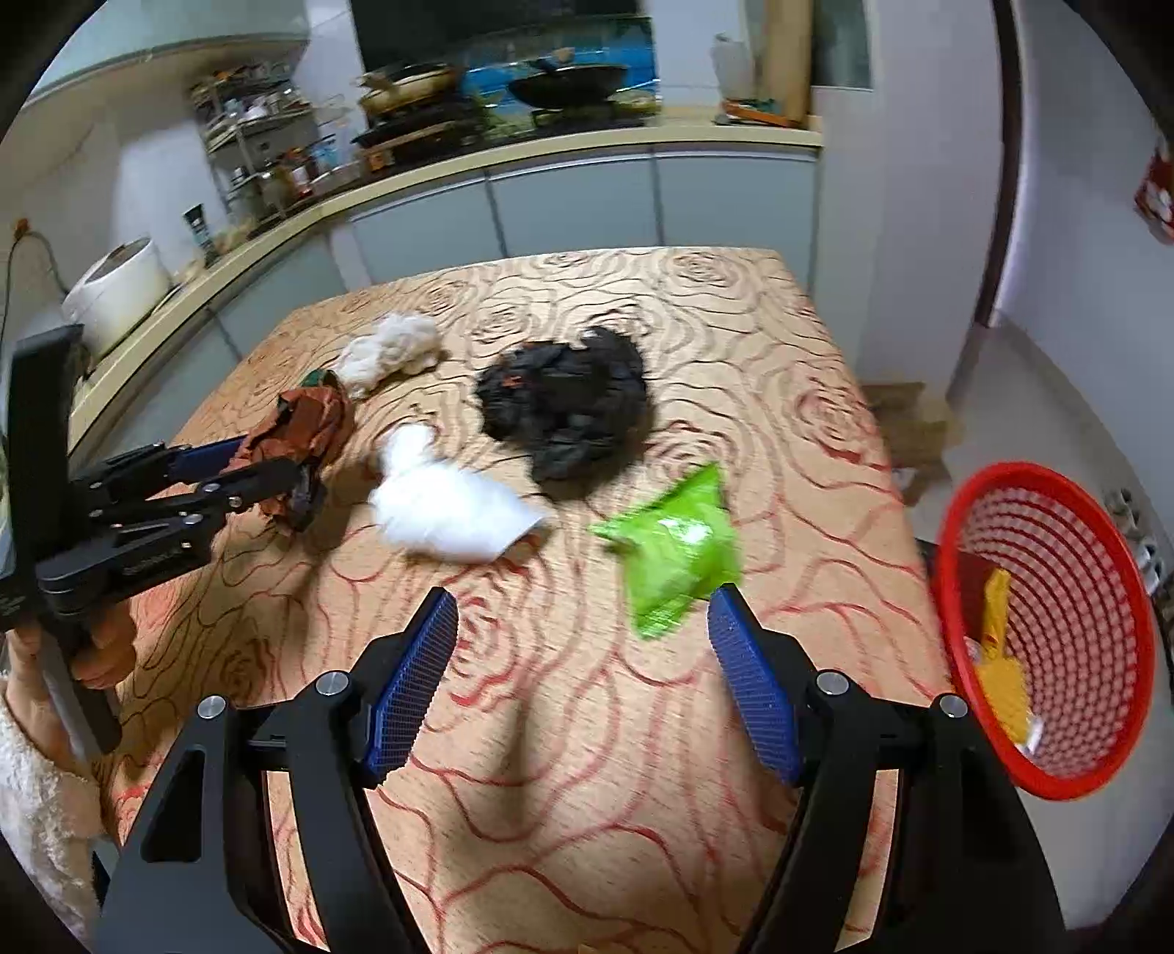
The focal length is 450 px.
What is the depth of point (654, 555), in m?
0.165
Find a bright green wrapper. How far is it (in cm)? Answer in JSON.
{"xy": [674, 544], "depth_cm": 16.5}
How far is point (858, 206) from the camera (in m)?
0.641
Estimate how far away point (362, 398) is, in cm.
31.4
